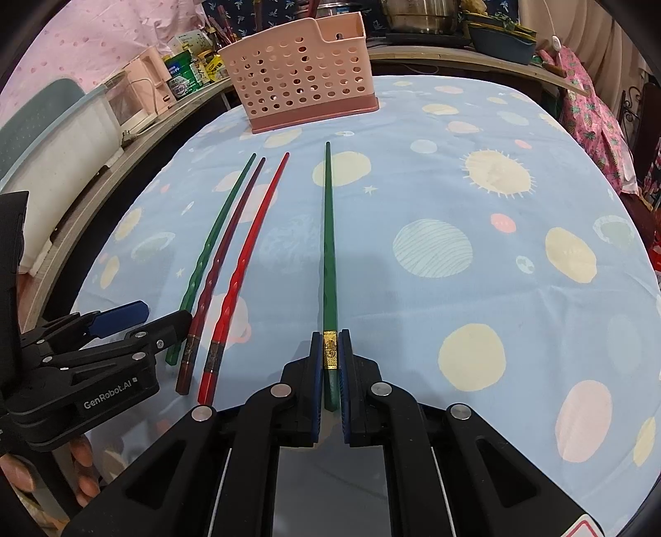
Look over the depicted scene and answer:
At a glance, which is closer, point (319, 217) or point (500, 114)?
point (319, 217)

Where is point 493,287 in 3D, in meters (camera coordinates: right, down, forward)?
(0.090, 0.005, 0.123)

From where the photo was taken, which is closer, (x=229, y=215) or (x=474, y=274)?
(x=474, y=274)

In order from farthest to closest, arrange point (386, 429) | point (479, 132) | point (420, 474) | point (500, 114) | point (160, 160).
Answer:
point (160, 160) → point (500, 114) → point (479, 132) → point (386, 429) → point (420, 474)

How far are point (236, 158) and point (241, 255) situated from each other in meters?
0.180

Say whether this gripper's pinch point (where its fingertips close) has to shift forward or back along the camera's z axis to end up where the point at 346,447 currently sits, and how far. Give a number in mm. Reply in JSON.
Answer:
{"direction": "back", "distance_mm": 30}

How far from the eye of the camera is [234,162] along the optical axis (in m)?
0.276

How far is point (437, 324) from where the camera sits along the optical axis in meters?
0.121

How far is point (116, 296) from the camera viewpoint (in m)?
0.202

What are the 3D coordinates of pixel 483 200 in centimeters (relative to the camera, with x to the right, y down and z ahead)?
(11.1, -5.7, 15.8)

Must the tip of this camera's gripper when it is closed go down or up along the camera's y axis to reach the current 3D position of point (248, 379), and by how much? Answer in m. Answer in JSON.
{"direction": "down", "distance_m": 0.020}

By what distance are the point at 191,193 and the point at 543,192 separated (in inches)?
14.36

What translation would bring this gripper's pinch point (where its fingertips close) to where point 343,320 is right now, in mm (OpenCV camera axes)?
(5, -14, 7)

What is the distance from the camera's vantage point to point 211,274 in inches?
6.80

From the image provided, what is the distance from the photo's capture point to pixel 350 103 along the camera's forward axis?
275 mm

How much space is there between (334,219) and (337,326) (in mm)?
80

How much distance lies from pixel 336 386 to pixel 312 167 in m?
0.190

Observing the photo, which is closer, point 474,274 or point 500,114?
point 474,274

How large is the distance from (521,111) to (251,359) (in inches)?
17.40

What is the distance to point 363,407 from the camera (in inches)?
2.72

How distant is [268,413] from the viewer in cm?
6.3

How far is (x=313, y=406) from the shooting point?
0.070 meters

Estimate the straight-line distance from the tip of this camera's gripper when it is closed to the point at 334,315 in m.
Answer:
0.018

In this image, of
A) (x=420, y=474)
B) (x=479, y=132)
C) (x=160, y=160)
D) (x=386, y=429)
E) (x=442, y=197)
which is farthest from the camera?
(x=160, y=160)

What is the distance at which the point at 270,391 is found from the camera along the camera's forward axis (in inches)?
2.82

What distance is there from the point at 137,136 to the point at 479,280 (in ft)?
2.304

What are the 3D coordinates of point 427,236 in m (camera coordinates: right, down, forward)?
(0.060, -0.026, 0.152)
